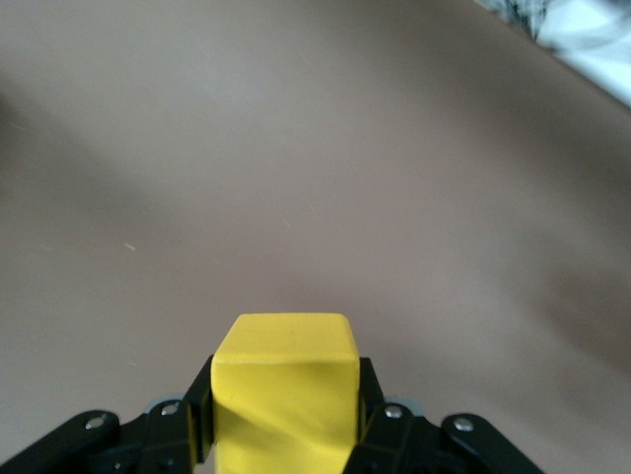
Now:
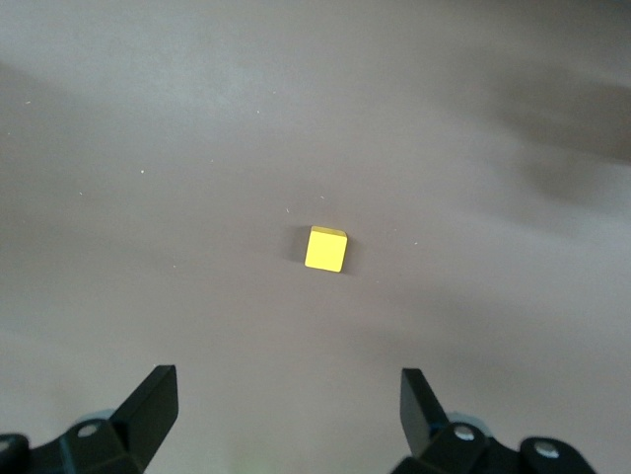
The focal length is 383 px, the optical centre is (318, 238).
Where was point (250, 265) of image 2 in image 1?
hidden
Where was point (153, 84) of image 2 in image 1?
[171, 154]
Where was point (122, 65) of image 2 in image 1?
[142, 122]
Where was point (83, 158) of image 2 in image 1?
[58, 210]
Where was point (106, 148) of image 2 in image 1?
[91, 208]
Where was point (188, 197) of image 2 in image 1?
[173, 292]
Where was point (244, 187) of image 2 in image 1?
[242, 301]
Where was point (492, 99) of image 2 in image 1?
[546, 289]
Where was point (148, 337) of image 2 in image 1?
hidden
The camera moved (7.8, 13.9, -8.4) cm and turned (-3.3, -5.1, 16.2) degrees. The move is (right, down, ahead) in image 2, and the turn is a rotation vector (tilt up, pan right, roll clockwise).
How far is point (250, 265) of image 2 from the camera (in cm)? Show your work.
Match in image 1: hidden, so can't triangulate
Depth by eye ~ 57.3 cm
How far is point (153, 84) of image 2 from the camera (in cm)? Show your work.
Match in image 1: (171, 154)
Lens distortion: small
Without the rotation = (171, 154) rotated by (3.3, 5.1, -16.2) degrees = (187, 173)
Shift in y = 173 - 84 = 89 px
Pixels from centre = 173 - 238 = -65 px
Depth = (focal length * move down - pixels from centre * move ahead) / shift = (383 * 13.9 - (-65) * (-8.4)) / 89 = (5323.7 - 546) / 89 = 4777.7 / 89 = 53.7 cm
